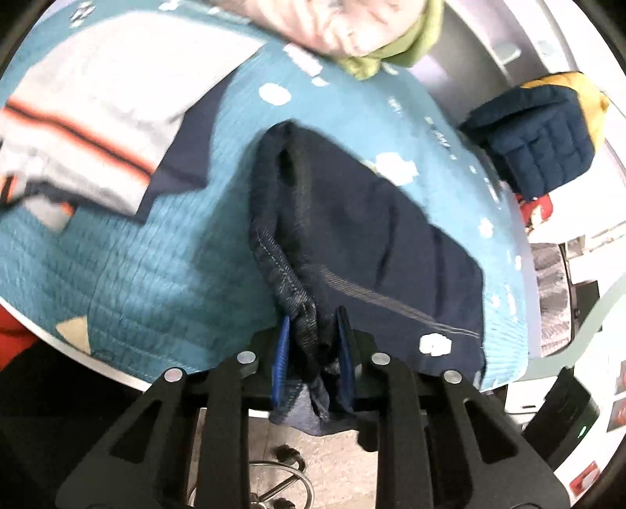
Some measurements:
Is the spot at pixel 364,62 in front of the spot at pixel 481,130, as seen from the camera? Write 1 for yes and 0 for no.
1

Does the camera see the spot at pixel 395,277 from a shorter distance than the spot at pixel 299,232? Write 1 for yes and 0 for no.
0

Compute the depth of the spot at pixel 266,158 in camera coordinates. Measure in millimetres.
About 204mm.

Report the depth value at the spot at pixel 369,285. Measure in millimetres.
About 216mm.

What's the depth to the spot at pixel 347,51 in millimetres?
About 350mm.

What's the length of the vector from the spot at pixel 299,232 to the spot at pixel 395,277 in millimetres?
About 113mm.

